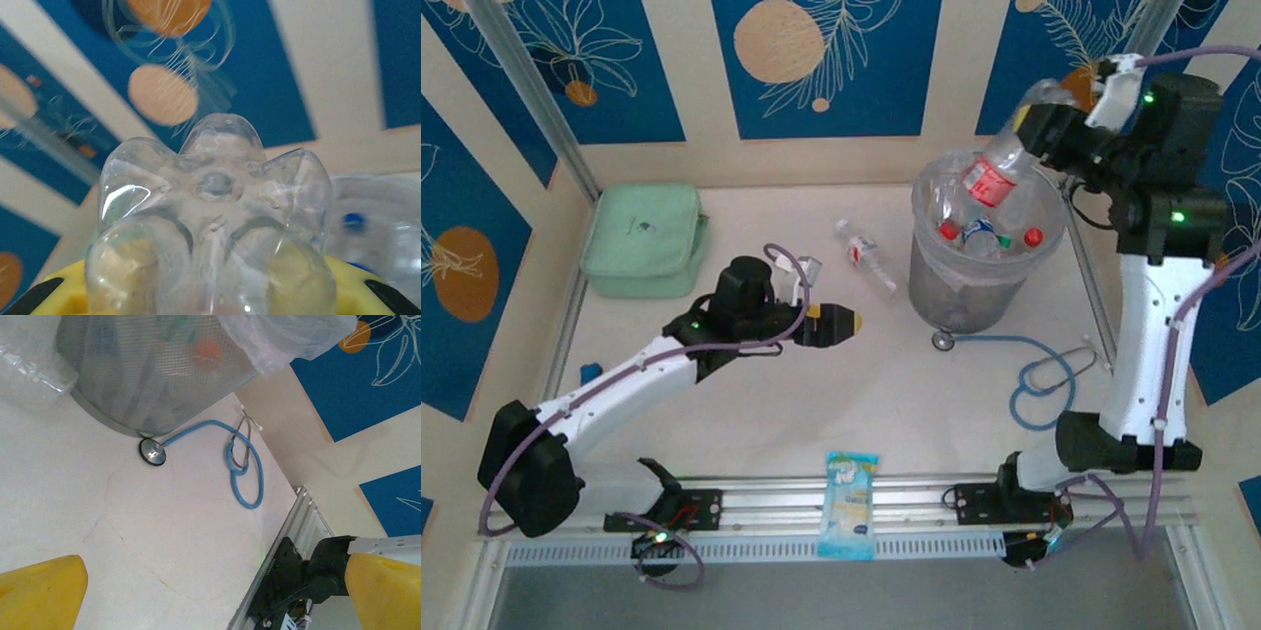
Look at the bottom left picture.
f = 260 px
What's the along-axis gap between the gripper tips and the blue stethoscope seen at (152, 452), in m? approximately 0.29 meters
